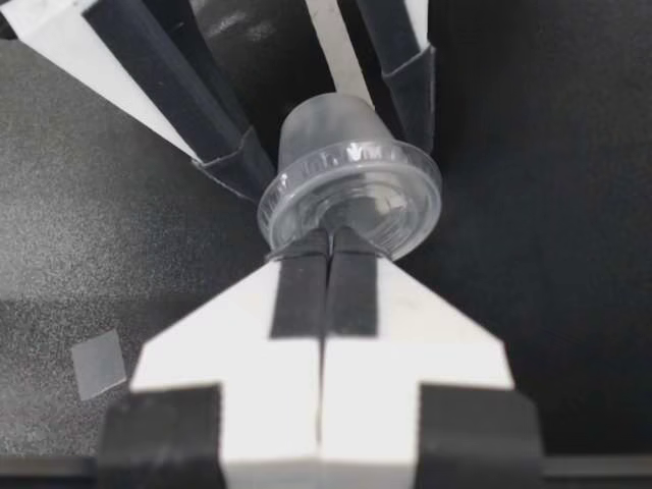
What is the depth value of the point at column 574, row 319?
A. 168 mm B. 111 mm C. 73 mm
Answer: A.
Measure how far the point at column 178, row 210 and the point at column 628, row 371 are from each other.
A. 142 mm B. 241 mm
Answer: A.
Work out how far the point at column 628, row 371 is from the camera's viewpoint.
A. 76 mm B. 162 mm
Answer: B.
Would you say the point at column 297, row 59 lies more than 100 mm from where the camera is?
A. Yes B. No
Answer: A.
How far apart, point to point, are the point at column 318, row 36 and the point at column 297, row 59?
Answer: 10 mm
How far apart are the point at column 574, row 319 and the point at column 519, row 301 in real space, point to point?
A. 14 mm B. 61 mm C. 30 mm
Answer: A.
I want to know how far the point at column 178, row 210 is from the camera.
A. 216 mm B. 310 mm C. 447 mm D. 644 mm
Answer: A.
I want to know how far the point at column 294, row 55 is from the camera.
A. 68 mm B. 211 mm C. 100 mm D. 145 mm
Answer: B.
